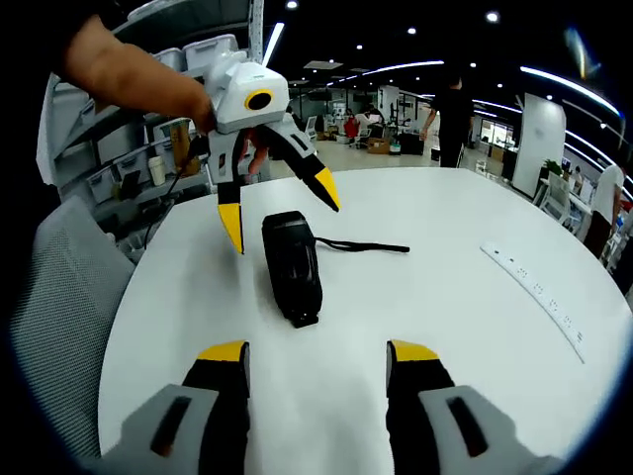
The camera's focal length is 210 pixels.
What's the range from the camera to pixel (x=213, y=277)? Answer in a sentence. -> The depth is 9.6 in.
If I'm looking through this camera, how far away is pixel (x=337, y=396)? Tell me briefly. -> 5.1 in or so.
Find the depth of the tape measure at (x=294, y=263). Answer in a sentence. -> The tape measure at (x=294, y=263) sits about 6.8 in away.
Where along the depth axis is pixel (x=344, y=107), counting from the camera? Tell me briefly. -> Around 200.5 in.
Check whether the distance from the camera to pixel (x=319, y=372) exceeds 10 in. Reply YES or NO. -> NO
